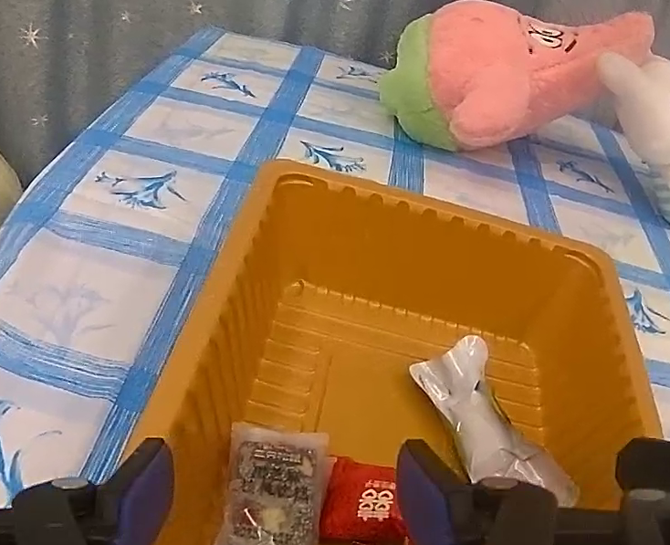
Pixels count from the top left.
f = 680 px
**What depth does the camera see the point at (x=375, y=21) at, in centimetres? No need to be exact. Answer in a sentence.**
The range from the camera to the point at (x=375, y=21) is 79cm.

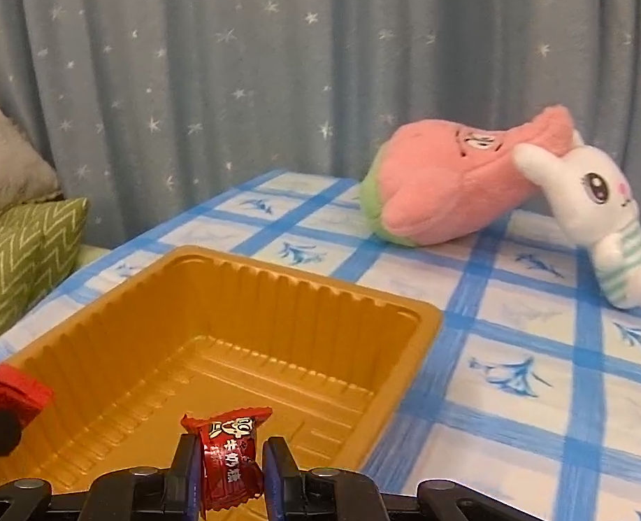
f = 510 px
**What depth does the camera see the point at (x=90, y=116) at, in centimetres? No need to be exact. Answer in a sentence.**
The range from the camera to the point at (x=90, y=116) is 103cm.

